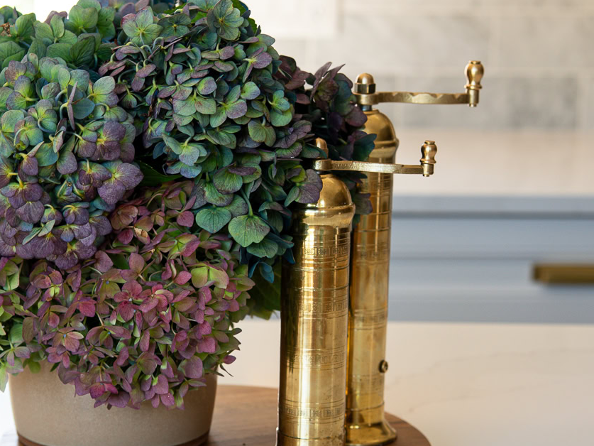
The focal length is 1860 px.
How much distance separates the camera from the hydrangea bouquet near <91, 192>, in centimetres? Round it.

It's about 121 centimetres away.

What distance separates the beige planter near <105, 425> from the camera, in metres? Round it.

It's about 1.32 metres away.

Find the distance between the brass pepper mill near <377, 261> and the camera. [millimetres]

Close to 1354 millimetres.

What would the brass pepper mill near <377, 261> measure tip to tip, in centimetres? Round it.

26 centimetres end to end.

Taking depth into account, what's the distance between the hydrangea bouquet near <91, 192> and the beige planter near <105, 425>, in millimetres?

They're about 189 millimetres apart.

